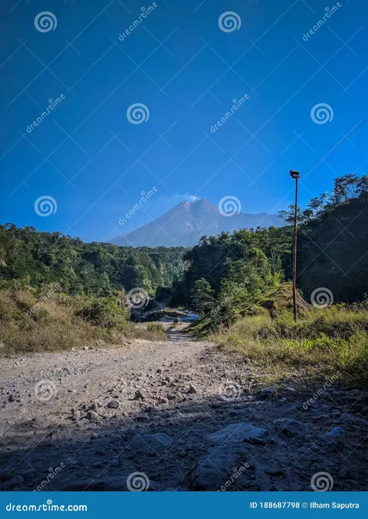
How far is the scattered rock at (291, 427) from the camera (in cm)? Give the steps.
Opposite edges: (274, 420), (308, 433)
Real size ≈ 32.2 cm
Size in the image = √((308 - 274)² + (433 - 420)²) = 36 px
Focal length ≈ 280 px
Distance = focal length × real size / size in the image = 280 × 32.2 / 36 = 250.4 cm
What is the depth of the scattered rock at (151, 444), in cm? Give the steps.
Opposite edges: (129, 446), (172, 441)
Real size ≈ 35.7 cm
Size in the image = √((172 - 129)² + (446 - 441)²) = 43 px
Distance = focal length × real size / size in the image = 280 × 35.7 / 43 = 232.5 cm
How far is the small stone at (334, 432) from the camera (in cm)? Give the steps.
Opposite edges: (326, 437), (341, 427)
Real size ≈ 14.6 cm
Size in the image = √((341 - 326)² + (437 - 427)²) = 18 px
Distance = focal length × real size / size in the image = 280 × 14.6 / 18 = 227.1 cm
